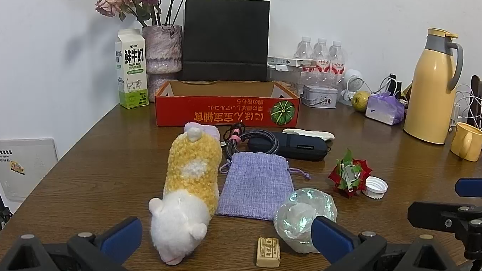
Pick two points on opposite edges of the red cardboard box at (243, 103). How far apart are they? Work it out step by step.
Real size ~ 32.4 cm
Edges: (155, 103), (299, 104)
Size in pixels = sqrt((299 - 155)**2 + (104 - 103)**2) = 144 px
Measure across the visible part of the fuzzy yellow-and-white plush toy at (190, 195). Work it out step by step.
Real size ~ 5.9 cm
Edges: (164, 185), (217, 205)
Size in pixels = sqrt((217 - 164)**2 + (205 - 185)**2) = 57 px
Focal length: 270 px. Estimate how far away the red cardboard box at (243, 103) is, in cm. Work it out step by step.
Depth = focal length * real size / size in pixels = 270 * 32.4 / 144 = 60.8 cm
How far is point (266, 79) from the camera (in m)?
0.790
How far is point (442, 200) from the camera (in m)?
0.327
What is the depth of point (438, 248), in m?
0.069
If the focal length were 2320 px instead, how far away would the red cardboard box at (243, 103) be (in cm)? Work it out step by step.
Depth = focal length * real size / size in pixels = 2320 * 32.4 / 144 = 522.0 cm
